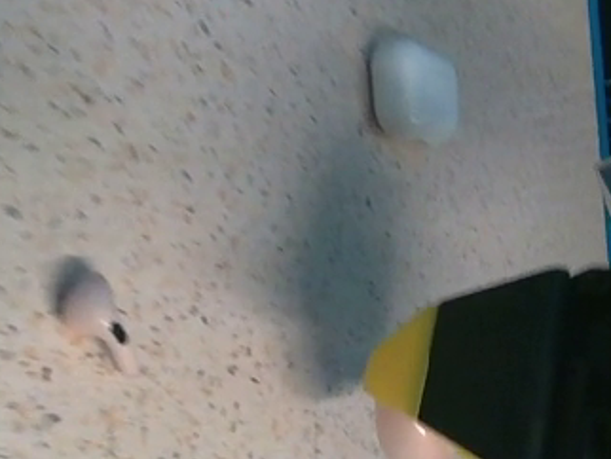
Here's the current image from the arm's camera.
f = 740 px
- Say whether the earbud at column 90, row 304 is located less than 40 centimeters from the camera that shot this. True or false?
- True
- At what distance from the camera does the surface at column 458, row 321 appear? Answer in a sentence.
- The surface at column 458, row 321 has a depth from the camera of 21.4 centimeters.
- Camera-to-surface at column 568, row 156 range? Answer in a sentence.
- The surface at column 568, row 156 appears at a camera distance of 56.8 centimeters.
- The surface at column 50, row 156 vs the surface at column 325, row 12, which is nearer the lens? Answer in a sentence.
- From the camera's viewpoint, the closer of the surface at column 50, row 156 and the surface at column 325, row 12 is the surface at column 50, row 156.
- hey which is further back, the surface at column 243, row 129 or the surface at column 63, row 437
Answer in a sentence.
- Of the surface at column 243, row 129 and the surface at column 63, row 437, the one sitting further away is the surface at column 243, row 129.
